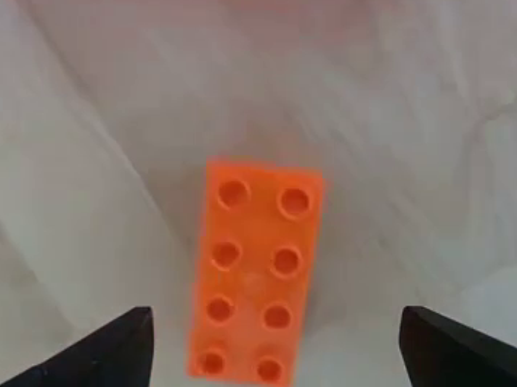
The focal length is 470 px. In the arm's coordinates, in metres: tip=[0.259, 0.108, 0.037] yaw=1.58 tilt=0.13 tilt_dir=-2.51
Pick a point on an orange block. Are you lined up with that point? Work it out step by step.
Orange block: pixel (259, 271)
Going straight down, the gripper lands at: (276, 293)
Error right in the image ≈ -0.005 m
Error up in the image ≈ 0.006 m
Image right, in the arm's axes = (cos(yaw), sin(yaw)) = (cos(1.58), sin(1.58)) = (-0.009, 1.000)
Image up, in the arm's axes = (-sin(yaw), cos(yaw)) = (-1.000, -0.009)
Move = error right · image right + error up · image up = -0.005 · (-0.009, 1.000) + 0.006 · (-1.000, -0.009) = (-0.006, -0.005) m
Goal = tip + move = (0.259, 0.108) + (-0.006, -0.005) = (0.253, 0.103) m
Distance to move = √((-0.006)² + (-0.005)²) = 0.008 m
Lined up (within 0.02 m)? 0.008 < 0.02, so yes
